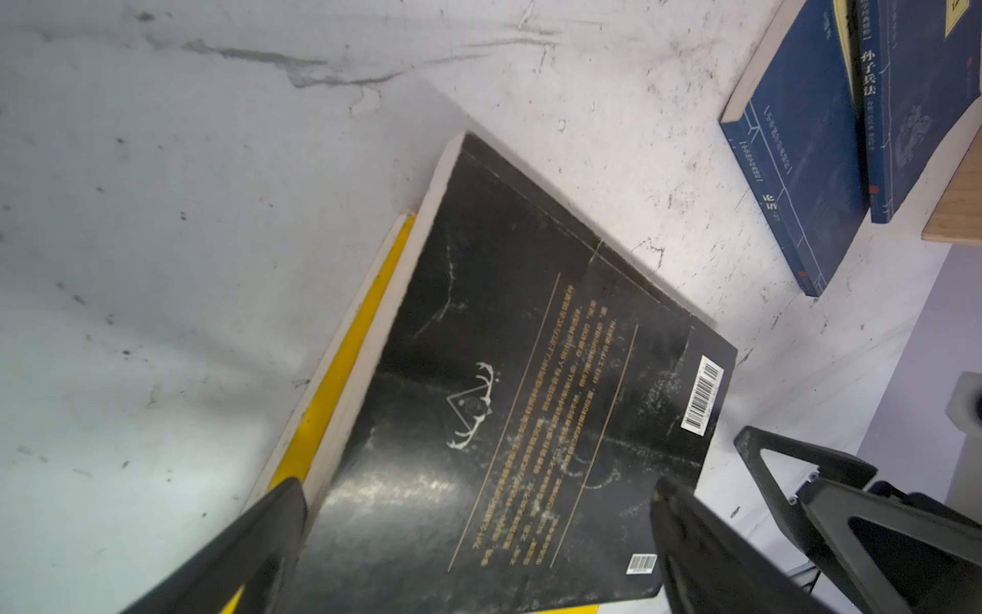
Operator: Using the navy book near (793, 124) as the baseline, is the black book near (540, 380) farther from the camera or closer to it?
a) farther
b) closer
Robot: b
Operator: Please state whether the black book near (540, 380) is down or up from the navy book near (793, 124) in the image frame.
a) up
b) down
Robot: b
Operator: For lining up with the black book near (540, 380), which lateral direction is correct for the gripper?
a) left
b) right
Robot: b
